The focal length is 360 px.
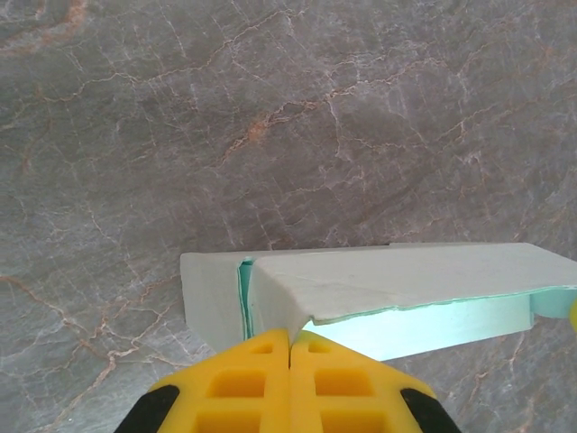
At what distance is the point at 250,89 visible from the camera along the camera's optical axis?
0.225 metres

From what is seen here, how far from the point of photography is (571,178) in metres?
0.388

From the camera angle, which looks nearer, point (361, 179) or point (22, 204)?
point (22, 204)

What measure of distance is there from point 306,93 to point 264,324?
0.178 meters

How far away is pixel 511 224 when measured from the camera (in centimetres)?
33.6

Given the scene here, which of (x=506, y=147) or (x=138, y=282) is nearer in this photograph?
(x=138, y=282)

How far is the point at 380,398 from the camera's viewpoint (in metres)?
0.061

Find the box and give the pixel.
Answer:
(388, 275)

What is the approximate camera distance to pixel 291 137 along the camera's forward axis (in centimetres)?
23.7

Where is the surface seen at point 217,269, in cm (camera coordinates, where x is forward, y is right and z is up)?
(15.1, -2.8, -2.2)

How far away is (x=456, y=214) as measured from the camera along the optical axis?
0.303m

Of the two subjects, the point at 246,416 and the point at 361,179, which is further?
the point at 361,179

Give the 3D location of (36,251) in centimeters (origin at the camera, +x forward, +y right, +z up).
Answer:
(17.1, -12.1, -1.6)

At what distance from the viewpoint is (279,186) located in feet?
0.756

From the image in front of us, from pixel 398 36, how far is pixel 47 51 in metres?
0.247

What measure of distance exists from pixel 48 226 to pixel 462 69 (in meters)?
0.343

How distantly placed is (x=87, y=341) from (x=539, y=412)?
0.398 m

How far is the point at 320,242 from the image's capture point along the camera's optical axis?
0.242 meters
